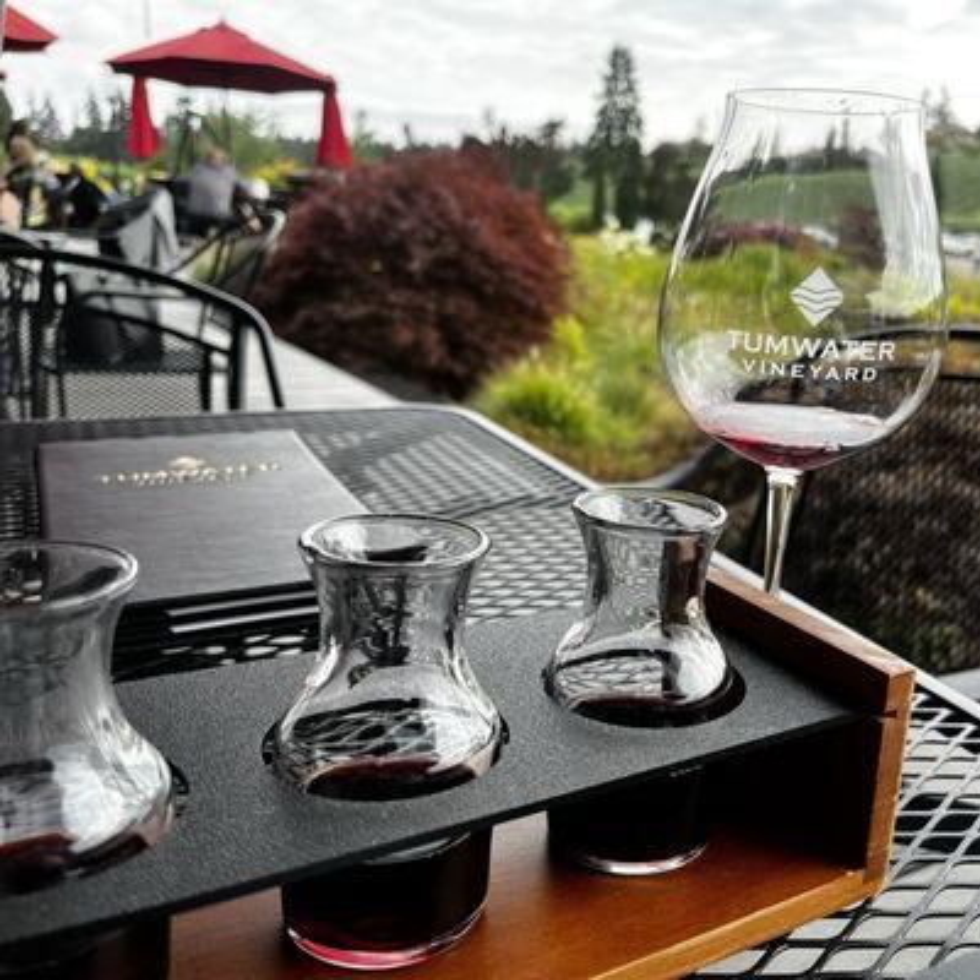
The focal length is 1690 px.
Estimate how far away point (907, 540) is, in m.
1.791
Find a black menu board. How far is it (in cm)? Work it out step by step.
Location: (192, 508)
Edges: (42, 496), (361, 510)
Span in the image = sqrt((361 - 42)^2 + (510 - 496)^2) = 319 px
Physical span ≈ 21.5 cm
Depth = focal length * physical span / span in the image = 1690 * 21.5 / 319 = 113.9 cm
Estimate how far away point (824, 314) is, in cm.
89.7
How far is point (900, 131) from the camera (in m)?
0.905
